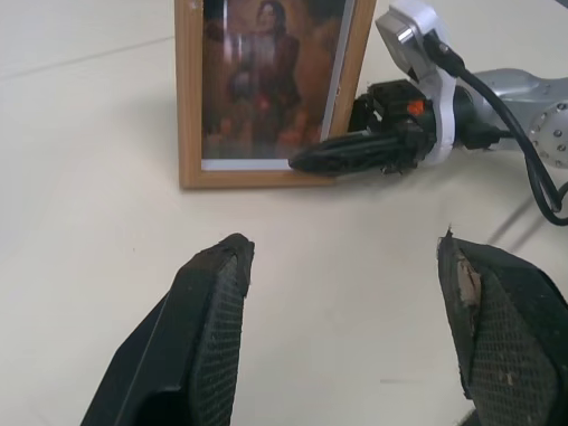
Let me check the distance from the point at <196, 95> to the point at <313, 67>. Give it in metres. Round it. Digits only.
0.07
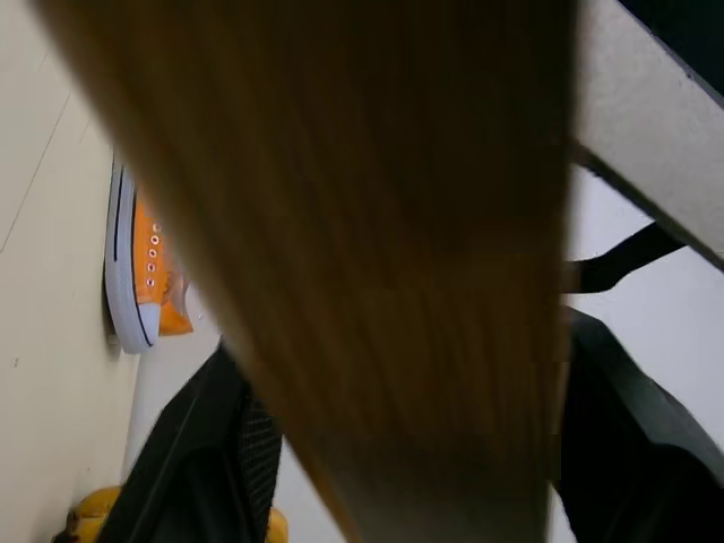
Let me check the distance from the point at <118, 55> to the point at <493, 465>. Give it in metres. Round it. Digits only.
0.07
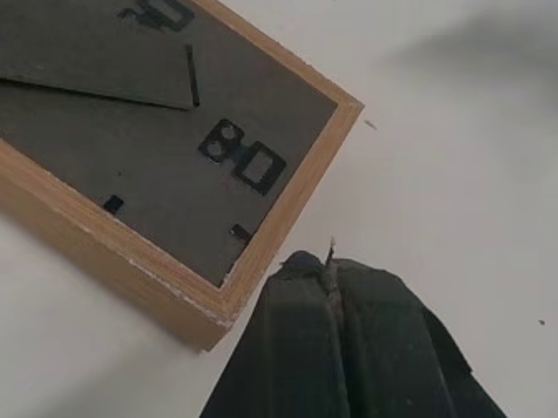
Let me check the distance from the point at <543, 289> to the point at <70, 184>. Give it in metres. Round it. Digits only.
0.20
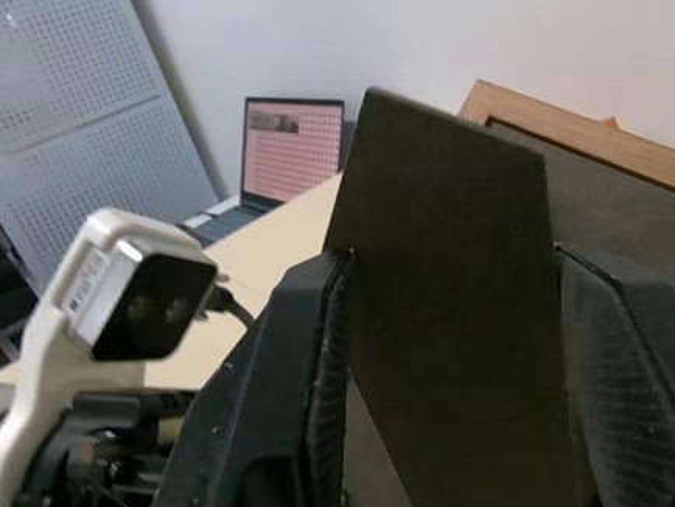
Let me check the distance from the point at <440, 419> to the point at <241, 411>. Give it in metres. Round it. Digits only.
0.05
